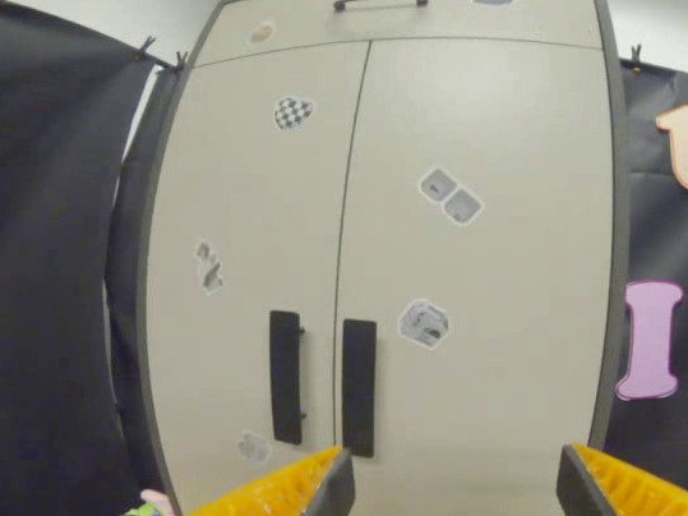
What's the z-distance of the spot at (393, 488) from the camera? 0.351 metres
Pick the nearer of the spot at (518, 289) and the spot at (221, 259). the spot at (518, 289)
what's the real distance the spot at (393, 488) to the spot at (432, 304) 0.219 metres
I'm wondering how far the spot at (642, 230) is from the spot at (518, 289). 0.667 metres
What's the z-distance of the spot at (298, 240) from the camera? 0.393 metres
